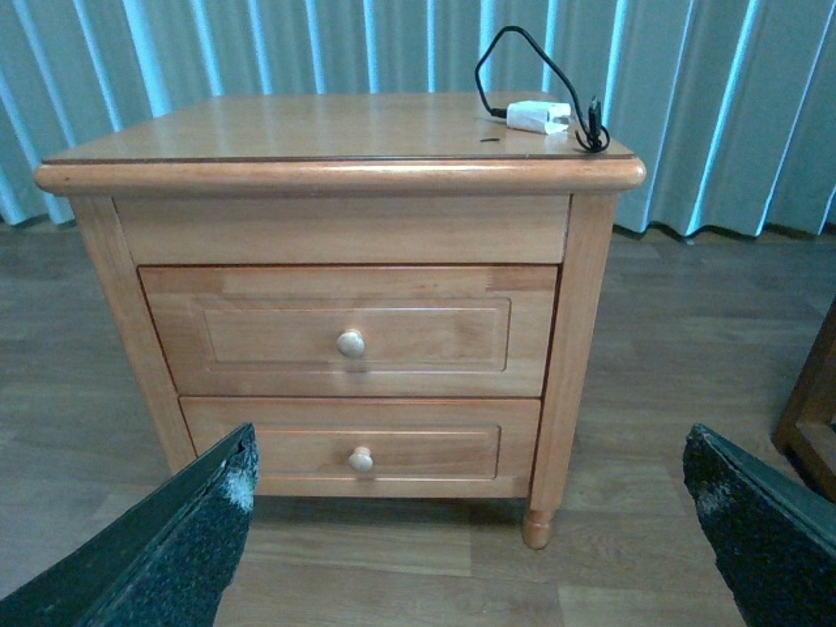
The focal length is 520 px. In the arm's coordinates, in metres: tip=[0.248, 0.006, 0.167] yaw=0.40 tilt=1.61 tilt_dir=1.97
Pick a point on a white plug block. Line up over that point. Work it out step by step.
White plug block: at (538, 116)
Going straight down, the gripper lands: below the picture
Gap right in the picture ≈ 0.098 m
Gap up in the picture ≈ 0.425 m
Picture right, in the arm's axes = (cos(yaw), sin(yaw)) = (cos(0.40), sin(0.40)) = (0.921, 0.389)
Picture up, in the arm's axes = (-sin(yaw), cos(yaw)) = (-0.389, 0.921)
Move = gap right × picture right + gap up × picture up = 0.098 × (0.921, 0.389) + 0.425 × (-0.389, 0.921) = (-0.075, 0.430) m
Goal = tip + move = (0.248, 0.006) + (-0.075, 0.430) = (0.173, 0.436) m
Length of the move = √((-0.075)² + 0.430²) = 0.436 m
Lined up already (within 0.02 m)? 0.436 ≥ 0.02, so no
